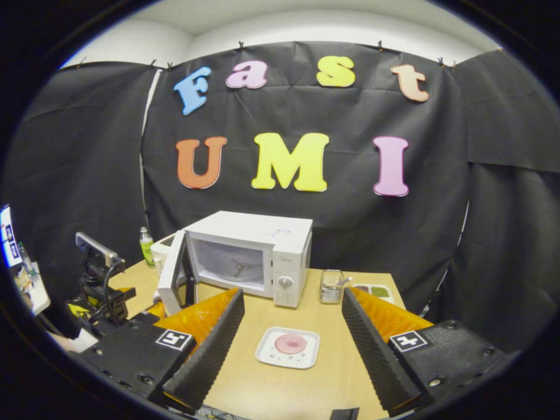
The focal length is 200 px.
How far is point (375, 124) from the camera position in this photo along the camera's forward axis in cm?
76.4

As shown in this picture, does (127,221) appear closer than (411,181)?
No

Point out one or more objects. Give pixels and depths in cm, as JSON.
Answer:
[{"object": "plate", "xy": [270, 352], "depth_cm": 37.1}]

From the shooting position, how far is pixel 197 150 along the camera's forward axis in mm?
946

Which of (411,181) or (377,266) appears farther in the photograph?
(377,266)

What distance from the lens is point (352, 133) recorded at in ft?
2.653

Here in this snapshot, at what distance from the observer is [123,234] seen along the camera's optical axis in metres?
0.857

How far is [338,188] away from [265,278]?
555mm

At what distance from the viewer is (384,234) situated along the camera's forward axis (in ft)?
2.745

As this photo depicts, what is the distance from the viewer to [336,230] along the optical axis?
0.891 meters

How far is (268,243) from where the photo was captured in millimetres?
537

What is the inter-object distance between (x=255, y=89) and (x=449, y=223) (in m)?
1.266

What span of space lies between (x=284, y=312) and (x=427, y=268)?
81.5cm

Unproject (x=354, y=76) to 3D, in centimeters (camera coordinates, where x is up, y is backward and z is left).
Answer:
(77.0, -72.0, -35.9)

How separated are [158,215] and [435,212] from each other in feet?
5.126

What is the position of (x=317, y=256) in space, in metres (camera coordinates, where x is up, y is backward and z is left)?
(-0.259, -0.930, -0.181)

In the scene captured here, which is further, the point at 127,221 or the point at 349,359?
the point at 127,221

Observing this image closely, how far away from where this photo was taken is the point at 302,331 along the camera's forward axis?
0.446m
